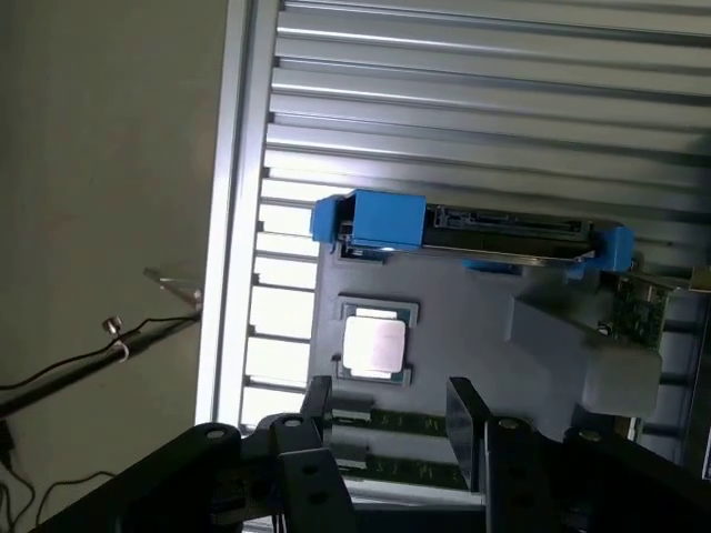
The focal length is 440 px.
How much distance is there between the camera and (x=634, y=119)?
303 mm

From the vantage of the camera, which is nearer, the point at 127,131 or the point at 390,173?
the point at 390,173

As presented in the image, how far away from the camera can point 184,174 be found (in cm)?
117.1

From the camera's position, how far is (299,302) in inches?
12.93

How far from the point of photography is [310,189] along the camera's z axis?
32.3 cm

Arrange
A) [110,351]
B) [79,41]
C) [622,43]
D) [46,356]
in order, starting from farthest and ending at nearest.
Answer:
[46,356], [79,41], [110,351], [622,43]

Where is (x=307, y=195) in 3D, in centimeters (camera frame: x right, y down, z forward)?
(-3.5, -5.6, 32.3)

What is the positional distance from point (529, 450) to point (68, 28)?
1524 millimetres

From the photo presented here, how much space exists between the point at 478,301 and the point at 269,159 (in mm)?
184

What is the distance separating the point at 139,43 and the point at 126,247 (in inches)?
21.58

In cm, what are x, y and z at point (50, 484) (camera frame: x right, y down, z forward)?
(-88.9, 62.3, 126.2)

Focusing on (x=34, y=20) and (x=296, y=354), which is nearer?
(x=296, y=354)

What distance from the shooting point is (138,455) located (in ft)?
4.046

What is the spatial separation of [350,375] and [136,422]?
1.153 meters

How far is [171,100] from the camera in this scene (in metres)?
1.162

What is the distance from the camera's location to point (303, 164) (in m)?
0.322

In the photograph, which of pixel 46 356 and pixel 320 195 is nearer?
pixel 320 195

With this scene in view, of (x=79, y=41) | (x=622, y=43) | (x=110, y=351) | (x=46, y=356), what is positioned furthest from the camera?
(x=46, y=356)

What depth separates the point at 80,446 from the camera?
4.083ft

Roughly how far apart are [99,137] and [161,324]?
33.97 inches

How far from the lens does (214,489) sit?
9.3 cm

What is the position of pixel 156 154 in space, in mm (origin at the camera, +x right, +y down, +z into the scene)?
(-538, -316, 1176)

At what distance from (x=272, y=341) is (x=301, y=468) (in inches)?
10.05
